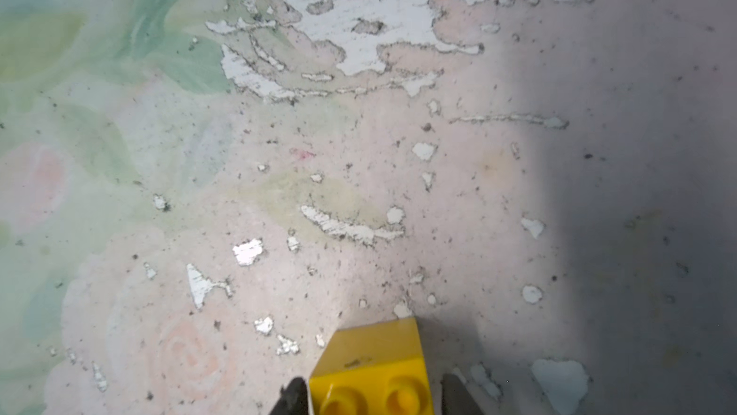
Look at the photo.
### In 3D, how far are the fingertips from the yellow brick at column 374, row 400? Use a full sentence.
Measured from the fingertips, the yellow brick at column 374, row 400 is 15 mm away.

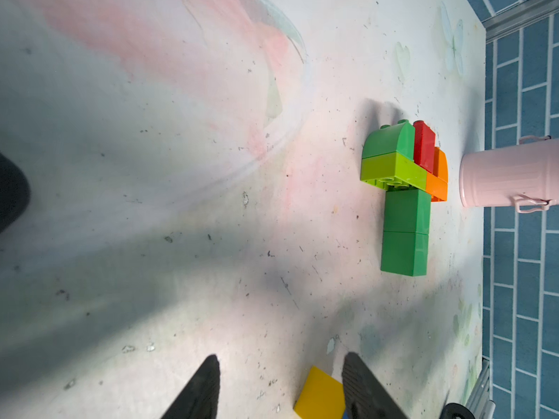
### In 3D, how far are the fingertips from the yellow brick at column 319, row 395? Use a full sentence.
Measured from the fingertips, the yellow brick at column 319, row 395 is 99 mm away.

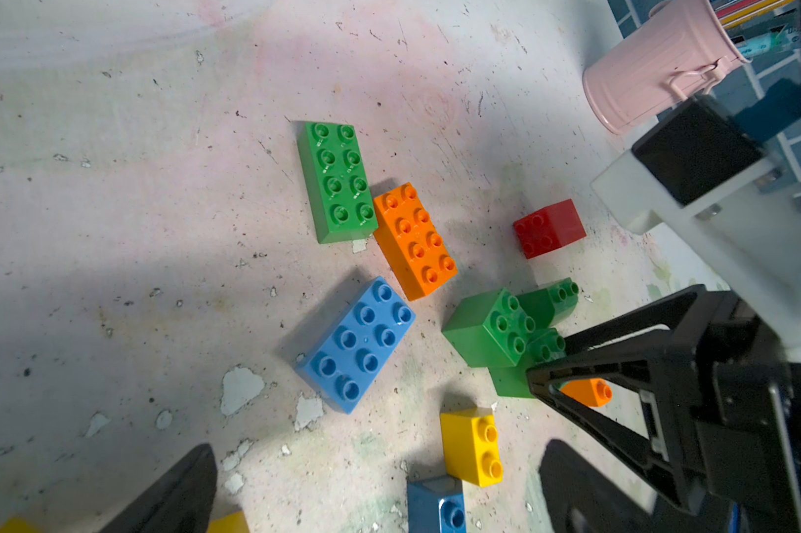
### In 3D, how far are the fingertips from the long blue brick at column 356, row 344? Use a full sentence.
Measured from the fingertips, the long blue brick at column 356, row 344 is 73 mm away.

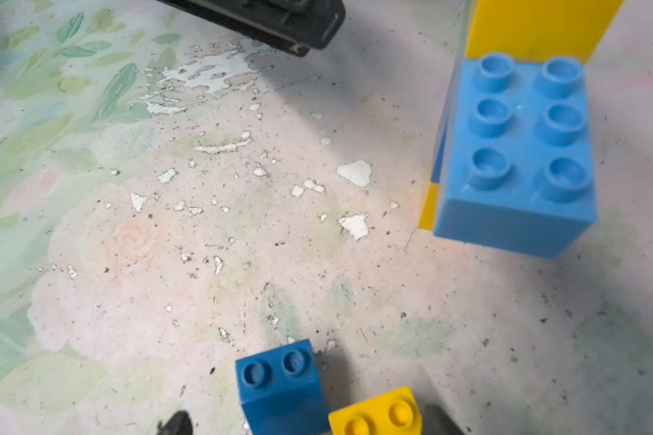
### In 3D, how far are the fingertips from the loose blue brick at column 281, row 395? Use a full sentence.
Measured from the fingertips, the loose blue brick at column 281, row 395 is 37 mm away.

